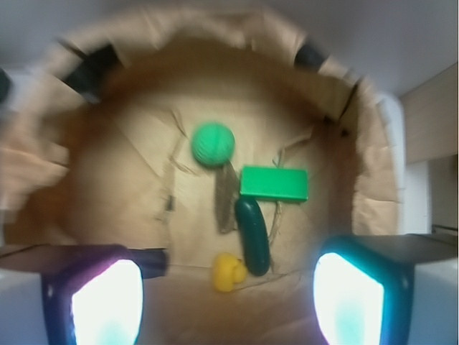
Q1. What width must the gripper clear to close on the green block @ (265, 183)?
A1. 1.1 inches

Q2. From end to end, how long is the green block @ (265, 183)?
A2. 2.4 inches

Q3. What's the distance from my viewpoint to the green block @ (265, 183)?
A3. 8.3 inches

